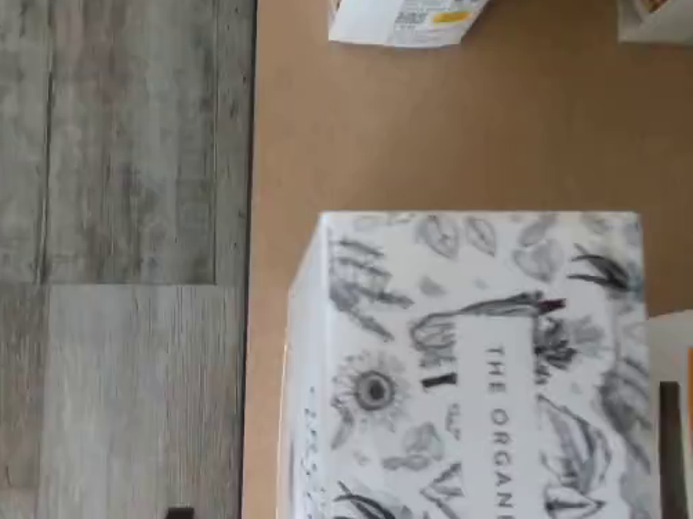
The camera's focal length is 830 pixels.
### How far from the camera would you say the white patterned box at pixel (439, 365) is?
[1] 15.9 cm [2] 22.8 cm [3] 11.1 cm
[1]

